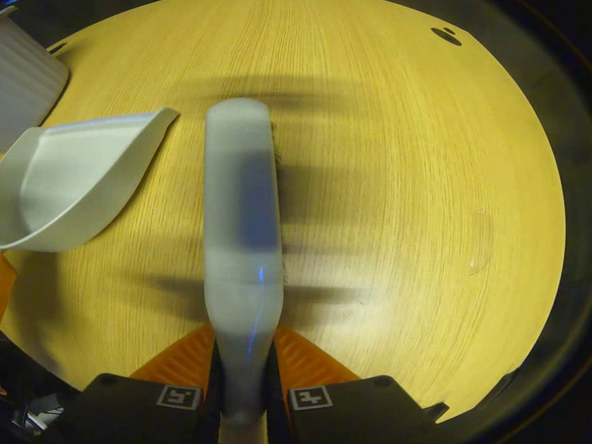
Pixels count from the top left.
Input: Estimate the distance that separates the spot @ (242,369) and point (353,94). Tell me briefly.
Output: About 22.2 cm.
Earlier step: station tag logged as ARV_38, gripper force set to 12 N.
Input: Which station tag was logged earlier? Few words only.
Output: Station tag ARV_38
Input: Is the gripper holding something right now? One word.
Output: Yes
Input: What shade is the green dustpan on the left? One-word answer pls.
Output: White
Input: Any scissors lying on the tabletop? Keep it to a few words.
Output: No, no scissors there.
